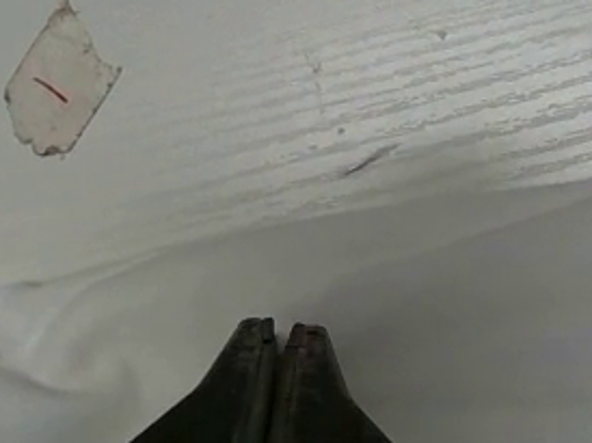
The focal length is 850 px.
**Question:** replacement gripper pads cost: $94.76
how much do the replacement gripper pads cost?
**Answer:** they cost $94.76.

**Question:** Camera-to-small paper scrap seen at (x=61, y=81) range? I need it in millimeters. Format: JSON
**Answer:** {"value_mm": 185}

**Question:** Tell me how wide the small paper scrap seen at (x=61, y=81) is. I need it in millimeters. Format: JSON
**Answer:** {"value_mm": 21}

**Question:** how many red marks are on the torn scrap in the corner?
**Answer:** there's one red mark on it.

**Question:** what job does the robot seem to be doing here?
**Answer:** it's not clear, since the gripper just looks closed and doesn't seem to be holding anything.

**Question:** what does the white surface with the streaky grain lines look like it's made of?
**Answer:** it looks like white-painted wood or a wood-look material.

